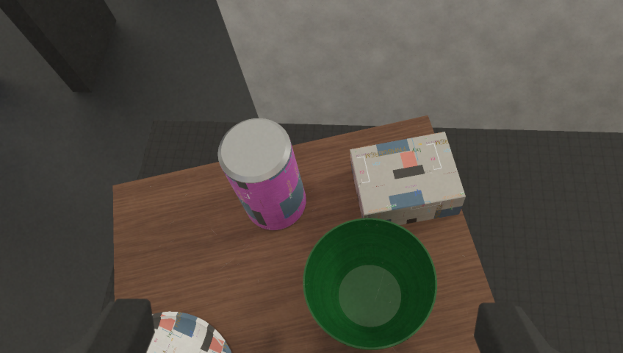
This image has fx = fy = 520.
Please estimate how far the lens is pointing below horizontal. approximately 63°
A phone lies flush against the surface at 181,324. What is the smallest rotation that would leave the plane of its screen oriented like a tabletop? approximately 24°
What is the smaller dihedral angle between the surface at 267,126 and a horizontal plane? approximately 1°
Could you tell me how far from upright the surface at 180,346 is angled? approximately 90°
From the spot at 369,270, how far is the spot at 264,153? approximately 0.164 meters
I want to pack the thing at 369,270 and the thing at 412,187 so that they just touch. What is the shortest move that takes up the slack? approximately 0.009 meters
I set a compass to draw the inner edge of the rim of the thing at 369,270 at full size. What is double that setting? approximately 0.115 meters
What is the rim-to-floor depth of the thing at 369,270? approximately 0.054 meters
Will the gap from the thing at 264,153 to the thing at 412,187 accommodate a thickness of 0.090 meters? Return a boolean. false
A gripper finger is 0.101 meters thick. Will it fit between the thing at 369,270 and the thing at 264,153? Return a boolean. false
